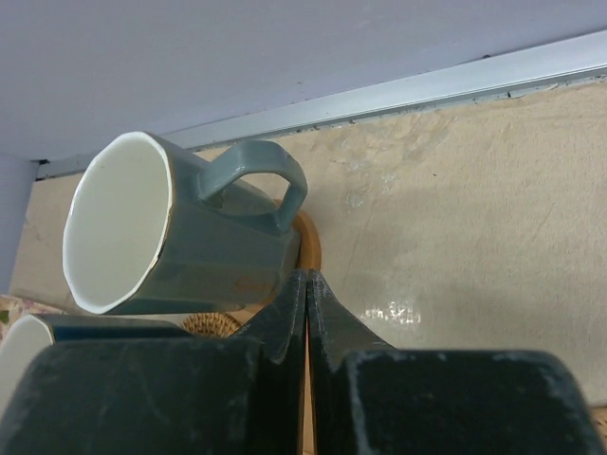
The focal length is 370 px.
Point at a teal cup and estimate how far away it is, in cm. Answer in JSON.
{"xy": [167, 234], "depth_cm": 14.3}
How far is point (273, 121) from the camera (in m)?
0.296
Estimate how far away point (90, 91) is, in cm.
32.9
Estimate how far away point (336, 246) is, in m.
0.237
